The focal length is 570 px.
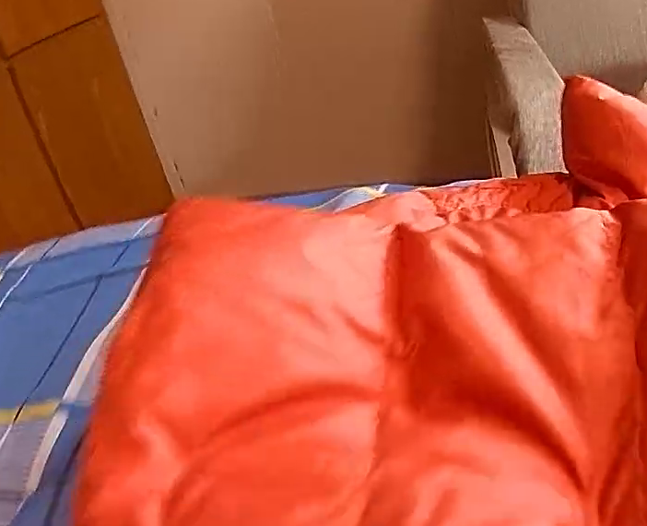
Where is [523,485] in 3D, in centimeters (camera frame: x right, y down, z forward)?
(4.4, 4.7, 11.0)

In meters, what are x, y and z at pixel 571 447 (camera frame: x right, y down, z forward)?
(0.057, 0.040, 0.116)

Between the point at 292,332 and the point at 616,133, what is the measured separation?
18.2 cm

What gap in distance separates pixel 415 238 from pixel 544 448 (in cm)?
7.9

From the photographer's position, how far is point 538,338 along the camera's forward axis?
5.40 inches

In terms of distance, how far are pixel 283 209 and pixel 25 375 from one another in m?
0.193

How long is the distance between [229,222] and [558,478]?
12.7 cm

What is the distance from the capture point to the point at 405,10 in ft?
3.815

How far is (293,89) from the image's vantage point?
134.2cm

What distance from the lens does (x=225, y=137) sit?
1464 millimetres

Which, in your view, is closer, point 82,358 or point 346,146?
point 82,358

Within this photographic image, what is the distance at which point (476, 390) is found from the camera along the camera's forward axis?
0.133 m

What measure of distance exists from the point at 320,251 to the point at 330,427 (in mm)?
62

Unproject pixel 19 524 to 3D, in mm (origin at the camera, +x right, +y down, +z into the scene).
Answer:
(-122, 95, 183)

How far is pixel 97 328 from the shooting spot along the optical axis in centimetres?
29.6

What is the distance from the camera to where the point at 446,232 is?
0.173 m

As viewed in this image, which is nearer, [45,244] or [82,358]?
[82,358]

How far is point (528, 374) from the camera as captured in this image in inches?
5.12

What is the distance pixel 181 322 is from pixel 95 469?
0.047 meters

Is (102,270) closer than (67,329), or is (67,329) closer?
(67,329)

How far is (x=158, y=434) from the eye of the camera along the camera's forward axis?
13.3cm

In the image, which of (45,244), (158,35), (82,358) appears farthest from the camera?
(158,35)

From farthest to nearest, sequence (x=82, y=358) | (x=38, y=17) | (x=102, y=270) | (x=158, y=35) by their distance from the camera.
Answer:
(x=158, y=35) > (x=38, y=17) > (x=102, y=270) > (x=82, y=358)
